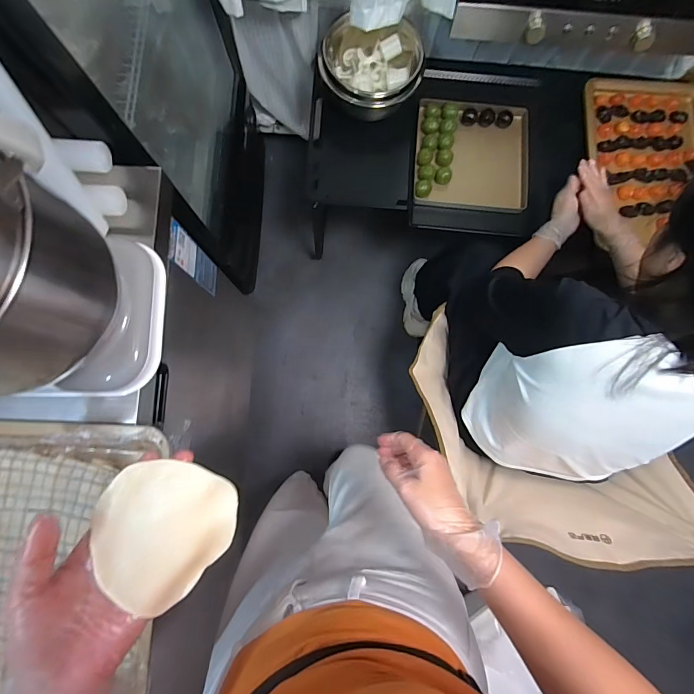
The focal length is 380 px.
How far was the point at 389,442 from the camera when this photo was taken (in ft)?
1.494

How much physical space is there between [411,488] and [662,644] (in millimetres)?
1582

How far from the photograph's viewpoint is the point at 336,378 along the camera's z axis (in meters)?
1.372

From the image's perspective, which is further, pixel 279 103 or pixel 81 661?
pixel 279 103

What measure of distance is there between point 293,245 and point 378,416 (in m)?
0.691

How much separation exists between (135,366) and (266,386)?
2.708 feet

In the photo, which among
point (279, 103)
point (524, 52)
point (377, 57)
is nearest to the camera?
point (377, 57)

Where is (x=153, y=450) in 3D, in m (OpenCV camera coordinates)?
(-0.242, 0.129, 0.480)

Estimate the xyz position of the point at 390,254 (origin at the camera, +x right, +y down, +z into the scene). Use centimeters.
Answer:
(16.0, -33.7, 140.3)

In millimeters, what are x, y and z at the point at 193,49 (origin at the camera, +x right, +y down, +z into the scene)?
(-370, -719, 925)

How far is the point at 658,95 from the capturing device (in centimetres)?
113.5

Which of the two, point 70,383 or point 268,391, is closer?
point 70,383

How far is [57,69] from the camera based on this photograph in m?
0.442

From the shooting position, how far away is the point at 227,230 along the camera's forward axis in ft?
3.389

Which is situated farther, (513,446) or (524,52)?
(524,52)

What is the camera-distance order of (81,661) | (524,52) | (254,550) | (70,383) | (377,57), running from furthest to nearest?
(524,52) → (377,57) → (254,550) → (70,383) → (81,661)

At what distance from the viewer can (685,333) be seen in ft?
1.682

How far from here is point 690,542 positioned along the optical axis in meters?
0.715

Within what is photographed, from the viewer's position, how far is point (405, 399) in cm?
135.0

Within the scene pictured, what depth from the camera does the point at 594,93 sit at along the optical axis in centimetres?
109.0

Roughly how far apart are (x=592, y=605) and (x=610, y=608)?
0.056 m

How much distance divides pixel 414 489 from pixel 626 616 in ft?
4.588

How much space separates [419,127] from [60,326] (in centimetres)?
96.9
